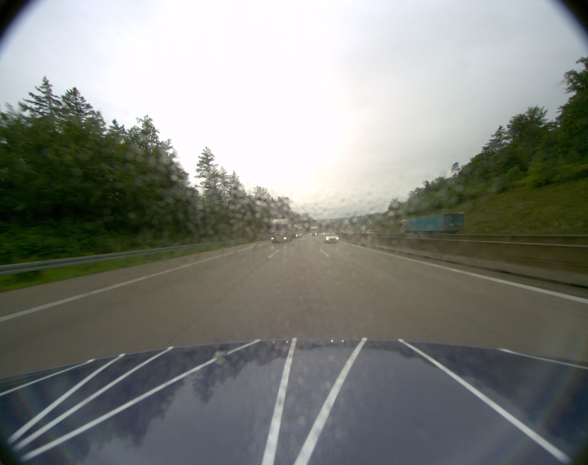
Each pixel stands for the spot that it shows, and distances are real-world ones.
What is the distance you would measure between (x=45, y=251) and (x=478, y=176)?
89286 millimetres

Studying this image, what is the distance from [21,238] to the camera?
33.5 ft

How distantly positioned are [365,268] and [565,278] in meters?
5.47

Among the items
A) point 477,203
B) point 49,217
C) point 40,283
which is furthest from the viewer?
point 477,203

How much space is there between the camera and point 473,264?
26.9 feet

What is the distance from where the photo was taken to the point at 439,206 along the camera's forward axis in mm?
60278

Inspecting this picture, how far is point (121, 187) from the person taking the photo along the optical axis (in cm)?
1401

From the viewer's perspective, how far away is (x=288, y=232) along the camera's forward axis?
34.9m

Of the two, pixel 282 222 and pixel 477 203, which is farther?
pixel 477 203

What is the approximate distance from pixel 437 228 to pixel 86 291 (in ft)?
117

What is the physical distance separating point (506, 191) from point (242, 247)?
52564mm

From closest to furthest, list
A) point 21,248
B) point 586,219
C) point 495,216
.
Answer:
point 21,248, point 586,219, point 495,216

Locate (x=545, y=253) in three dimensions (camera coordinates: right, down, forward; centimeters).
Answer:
(707, 54, 583)

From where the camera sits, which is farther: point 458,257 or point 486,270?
point 458,257

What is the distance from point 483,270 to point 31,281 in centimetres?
1660

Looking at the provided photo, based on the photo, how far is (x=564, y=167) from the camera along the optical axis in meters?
31.3

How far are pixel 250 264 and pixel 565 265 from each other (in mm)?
11382

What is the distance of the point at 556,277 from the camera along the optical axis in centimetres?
555

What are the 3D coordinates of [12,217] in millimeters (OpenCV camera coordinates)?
(-15108, -935, 11030)

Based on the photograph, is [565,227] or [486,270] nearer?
[486,270]

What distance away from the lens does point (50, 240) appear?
35.8ft

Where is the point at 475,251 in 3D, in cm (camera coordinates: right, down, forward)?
(713, 67, 817)

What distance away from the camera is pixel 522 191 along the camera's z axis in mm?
37219
